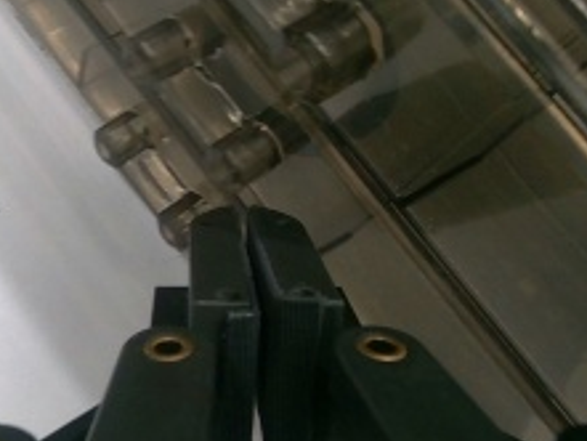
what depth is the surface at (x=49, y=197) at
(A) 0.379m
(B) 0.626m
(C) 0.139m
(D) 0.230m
(C) 0.139m
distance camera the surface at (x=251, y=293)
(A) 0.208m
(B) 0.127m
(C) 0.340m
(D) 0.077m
(D) 0.077m
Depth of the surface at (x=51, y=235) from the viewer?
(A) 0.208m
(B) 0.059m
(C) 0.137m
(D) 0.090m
(C) 0.137m
